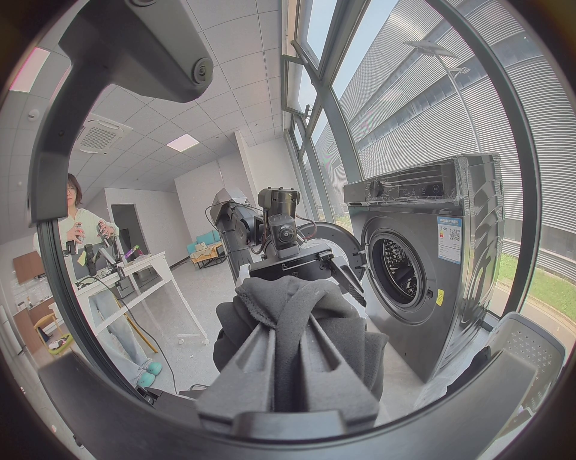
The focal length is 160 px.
Question: Figure out whether point column 169, row 340 or point column 240, row 237 is nearer the camera.
Answer: point column 240, row 237

Question: Figure out whether point column 314, row 104 or point column 229, row 126 is nearer the camera.
Answer: point column 314, row 104

Question: Figure out whether point column 377, row 169 or point column 152, row 234 is nearer the camera.
Answer: point column 377, row 169

Question: Point column 169, row 340 to point column 240, row 237, how far in centimeters?
Answer: about 169 cm

Question: Given 230 cm, is point column 143, row 226 nearer the camera than that? Return a boolean.
Answer: false

